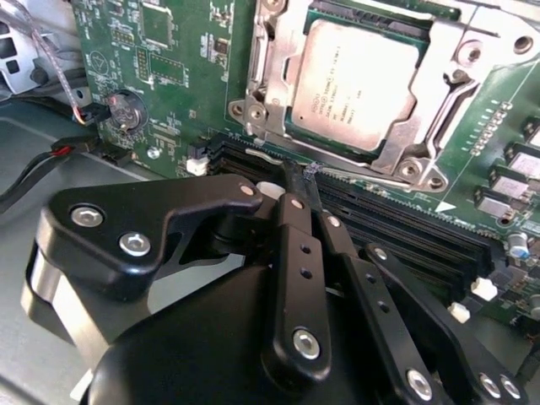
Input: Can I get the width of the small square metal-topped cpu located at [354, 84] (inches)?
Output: 1.7
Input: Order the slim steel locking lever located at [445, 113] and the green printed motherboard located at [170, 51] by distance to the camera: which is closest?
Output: slim steel locking lever
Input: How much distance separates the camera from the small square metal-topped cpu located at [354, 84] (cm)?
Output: 12.3
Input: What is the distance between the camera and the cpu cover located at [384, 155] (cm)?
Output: 13.4
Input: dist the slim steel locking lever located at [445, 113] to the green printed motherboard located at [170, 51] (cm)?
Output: 12.2
